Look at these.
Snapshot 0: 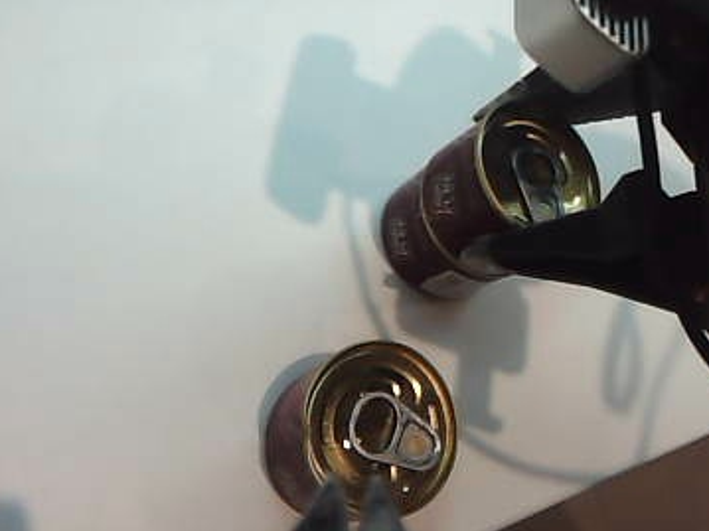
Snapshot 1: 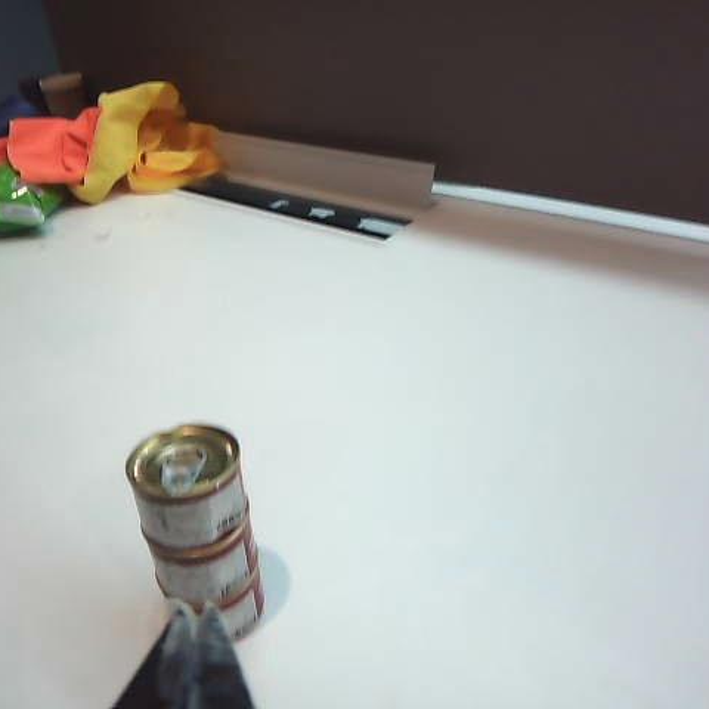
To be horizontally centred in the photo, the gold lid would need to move right.
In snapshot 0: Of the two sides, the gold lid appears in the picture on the right.
